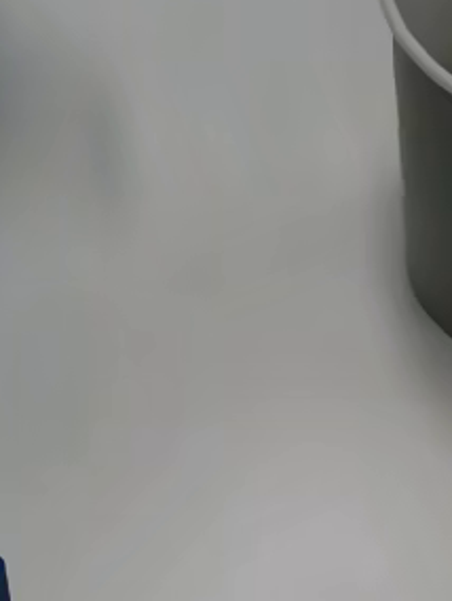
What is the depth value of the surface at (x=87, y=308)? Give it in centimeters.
The depth is 55.5 centimeters.
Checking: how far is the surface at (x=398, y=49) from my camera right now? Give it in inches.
It's 14.0 inches away.
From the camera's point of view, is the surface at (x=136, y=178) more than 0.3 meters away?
Yep.
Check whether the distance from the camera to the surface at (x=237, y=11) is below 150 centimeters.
Yep.
